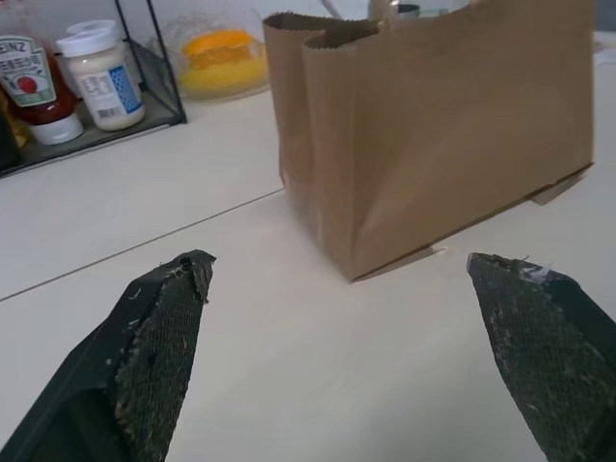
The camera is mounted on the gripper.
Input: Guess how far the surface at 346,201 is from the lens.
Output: 197 mm
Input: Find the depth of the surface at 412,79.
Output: 206 mm
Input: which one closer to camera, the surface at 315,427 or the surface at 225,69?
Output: the surface at 315,427
